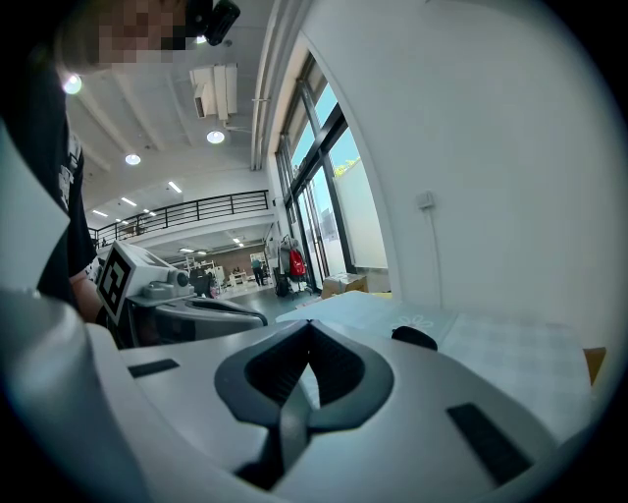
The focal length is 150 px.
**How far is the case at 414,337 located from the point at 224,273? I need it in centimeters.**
587.0

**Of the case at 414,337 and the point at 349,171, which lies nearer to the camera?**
case at 414,337

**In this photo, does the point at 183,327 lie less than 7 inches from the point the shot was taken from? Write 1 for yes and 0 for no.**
1

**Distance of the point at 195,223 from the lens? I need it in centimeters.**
409.3

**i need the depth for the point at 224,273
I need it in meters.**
4.962

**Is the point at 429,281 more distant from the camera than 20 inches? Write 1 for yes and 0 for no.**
1

